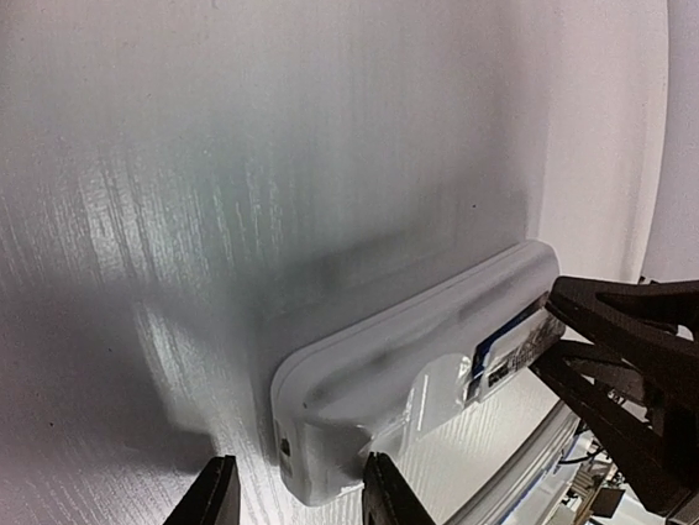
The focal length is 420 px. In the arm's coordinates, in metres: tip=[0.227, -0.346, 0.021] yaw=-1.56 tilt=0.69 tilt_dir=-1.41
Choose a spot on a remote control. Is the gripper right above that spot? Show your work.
Remote control: pixel (410, 341)
Where the gripper would land: (298, 477)
Error right in the image: about 0.033 m
Error up in the image: about 0.028 m
Image right, in the arm's axes = (cos(yaw), sin(yaw)) = (cos(-1.56), sin(-1.56)) = (0.011, -1.000)
Image up, in the arm's axes = (-sin(yaw), cos(yaw)) = (1.000, 0.011)
Move = error right * image right + error up * image up = 0.033 * (0.011, -1.000) + 0.028 * (1.000, 0.011) = (0.028, -0.033) m
New position = tip + move = (0.227, -0.346) + (0.028, -0.033) = (0.255, -0.379) m
Length of the move = sqrt(0.028^2 + (-0.033)^2) = 0.043 m
Lined up (within 0.02 m)? 0.043 >= 0.02, so no
